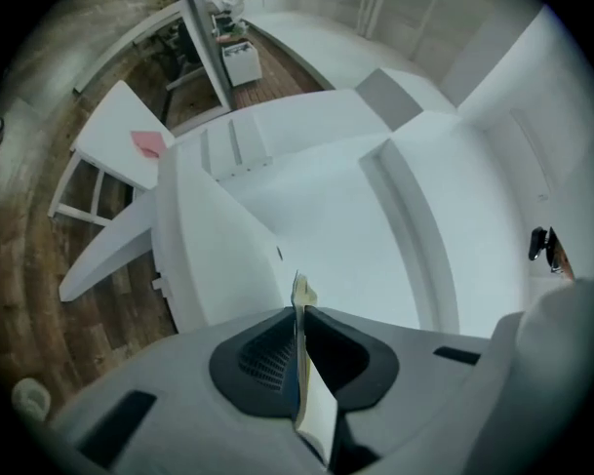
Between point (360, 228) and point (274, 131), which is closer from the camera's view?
point (274, 131)

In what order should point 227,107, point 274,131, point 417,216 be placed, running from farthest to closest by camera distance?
point 227,107 > point 417,216 > point 274,131

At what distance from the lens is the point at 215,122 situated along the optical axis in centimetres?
54.7

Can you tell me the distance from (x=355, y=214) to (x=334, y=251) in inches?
8.49

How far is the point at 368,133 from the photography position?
56.2 centimetres

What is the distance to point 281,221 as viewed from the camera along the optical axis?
69.9 cm

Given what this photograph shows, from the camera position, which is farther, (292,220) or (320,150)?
(292,220)

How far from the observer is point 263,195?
0.718 metres

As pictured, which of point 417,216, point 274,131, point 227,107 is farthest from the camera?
point 227,107

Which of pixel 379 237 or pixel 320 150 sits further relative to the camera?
pixel 379 237

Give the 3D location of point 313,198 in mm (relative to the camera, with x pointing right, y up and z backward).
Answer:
(83, 193, -712)

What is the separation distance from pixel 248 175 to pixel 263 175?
2.84 inches

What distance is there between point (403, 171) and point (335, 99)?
0.521 meters

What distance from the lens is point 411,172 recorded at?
57.1 centimetres

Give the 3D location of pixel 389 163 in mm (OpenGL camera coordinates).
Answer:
(511, 406, -682)

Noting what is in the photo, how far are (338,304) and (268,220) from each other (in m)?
0.520

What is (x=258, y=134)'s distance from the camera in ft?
1.733

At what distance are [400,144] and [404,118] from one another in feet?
0.447

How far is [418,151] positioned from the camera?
58.2cm

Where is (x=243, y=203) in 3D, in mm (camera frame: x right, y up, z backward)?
(-273, 174, -713)

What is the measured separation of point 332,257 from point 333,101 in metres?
0.812

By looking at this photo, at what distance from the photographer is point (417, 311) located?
0.617m

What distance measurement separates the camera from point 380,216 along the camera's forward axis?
0.694 meters
